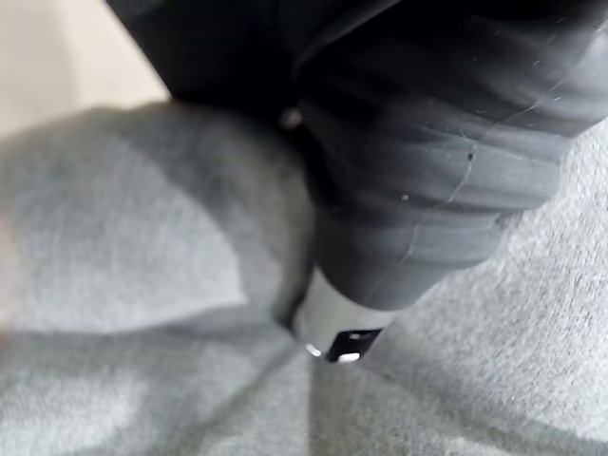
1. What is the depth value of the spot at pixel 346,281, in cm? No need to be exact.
It's about 9 cm away.
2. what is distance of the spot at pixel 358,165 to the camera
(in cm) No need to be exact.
Looks like 8 cm.
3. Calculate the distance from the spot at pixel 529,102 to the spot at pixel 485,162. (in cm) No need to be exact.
Looks like 3 cm.
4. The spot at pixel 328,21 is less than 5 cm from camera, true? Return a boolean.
false
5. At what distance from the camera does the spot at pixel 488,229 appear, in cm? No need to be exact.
It's 9 cm away.
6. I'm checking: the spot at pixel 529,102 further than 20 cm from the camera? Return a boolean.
false
